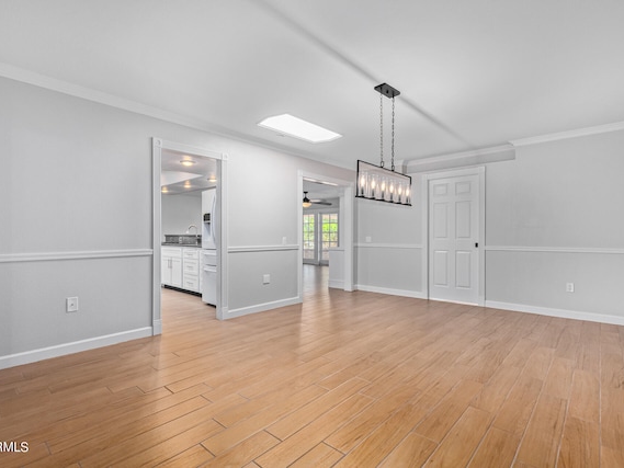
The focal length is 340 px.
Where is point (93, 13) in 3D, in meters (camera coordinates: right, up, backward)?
(-1.36, 1.38, -2.08)

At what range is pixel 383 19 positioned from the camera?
218cm

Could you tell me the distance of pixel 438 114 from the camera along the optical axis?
392 centimetres

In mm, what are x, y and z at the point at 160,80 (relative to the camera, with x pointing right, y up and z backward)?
(-1359, 1377, -3002)

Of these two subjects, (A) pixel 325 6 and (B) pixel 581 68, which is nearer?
(A) pixel 325 6

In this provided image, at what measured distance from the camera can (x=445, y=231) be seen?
5.83 meters

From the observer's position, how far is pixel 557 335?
12.6 ft

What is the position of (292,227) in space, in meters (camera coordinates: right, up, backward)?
(-0.32, 0.10, -5.34)

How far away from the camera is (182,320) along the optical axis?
4.38 m

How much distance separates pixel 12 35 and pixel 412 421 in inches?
145

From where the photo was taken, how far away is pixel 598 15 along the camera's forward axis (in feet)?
7.15

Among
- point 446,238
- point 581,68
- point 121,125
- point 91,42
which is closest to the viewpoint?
point 91,42

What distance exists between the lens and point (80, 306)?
3160mm

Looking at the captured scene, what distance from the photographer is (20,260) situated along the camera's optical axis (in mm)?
2820

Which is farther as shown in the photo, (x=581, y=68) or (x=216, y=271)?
(x=216, y=271)

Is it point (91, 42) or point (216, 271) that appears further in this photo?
point (216, 271)

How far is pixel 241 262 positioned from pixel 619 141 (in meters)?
5.05

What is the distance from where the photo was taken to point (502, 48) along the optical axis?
100 inches

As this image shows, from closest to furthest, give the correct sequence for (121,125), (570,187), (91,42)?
1. (91,42)
2. (121,125)
3. (570,187)

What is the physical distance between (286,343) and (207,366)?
2.87 ft

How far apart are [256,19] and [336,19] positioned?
20.2 inches

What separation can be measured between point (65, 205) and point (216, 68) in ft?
6.15

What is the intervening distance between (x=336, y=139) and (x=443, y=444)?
13.0ft
